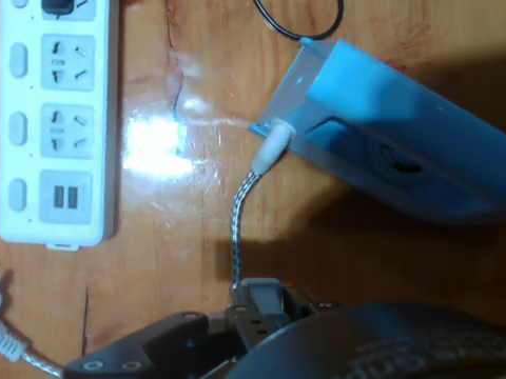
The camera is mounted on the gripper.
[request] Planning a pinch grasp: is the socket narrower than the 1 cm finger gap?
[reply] no
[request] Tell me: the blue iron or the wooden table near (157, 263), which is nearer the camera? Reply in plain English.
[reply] Should be the blue iron.
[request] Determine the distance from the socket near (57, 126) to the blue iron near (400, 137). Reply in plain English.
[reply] About 19.5 cm apart.
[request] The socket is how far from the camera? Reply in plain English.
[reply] 29.8 cm, roughly.
